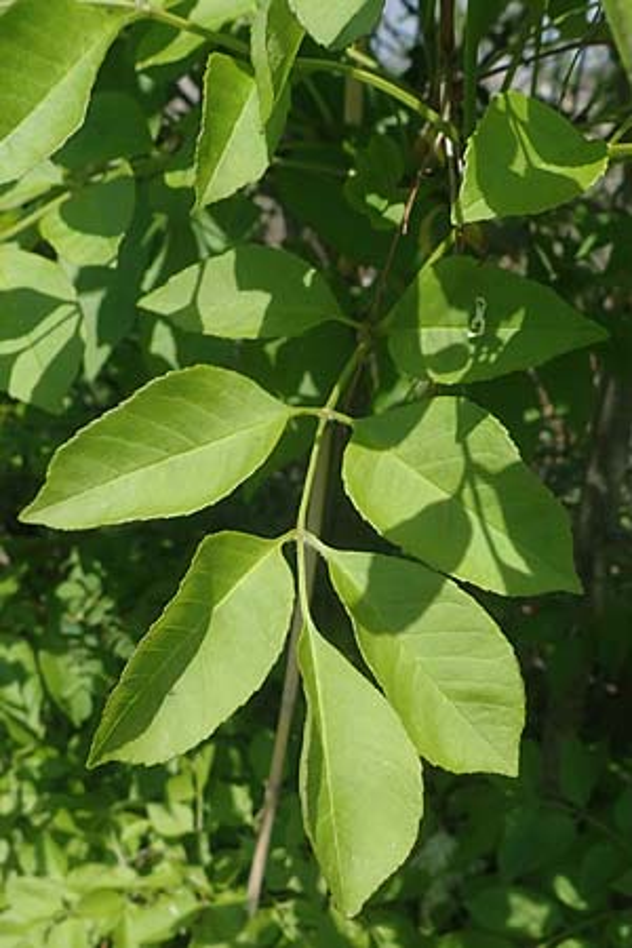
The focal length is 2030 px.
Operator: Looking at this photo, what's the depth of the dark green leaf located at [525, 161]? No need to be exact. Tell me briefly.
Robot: Around 0.48m.
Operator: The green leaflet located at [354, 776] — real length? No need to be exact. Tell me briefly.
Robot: Roughly 0.07m.
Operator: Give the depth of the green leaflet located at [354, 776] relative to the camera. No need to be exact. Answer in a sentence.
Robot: I'd say 0.48m.
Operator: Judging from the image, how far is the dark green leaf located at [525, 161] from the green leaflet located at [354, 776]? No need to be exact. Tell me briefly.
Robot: Close to 0.15m.
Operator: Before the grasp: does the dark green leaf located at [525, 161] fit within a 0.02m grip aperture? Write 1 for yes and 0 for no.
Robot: 0
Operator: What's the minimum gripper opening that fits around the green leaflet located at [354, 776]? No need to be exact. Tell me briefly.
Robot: Somewhere near 0.03m.
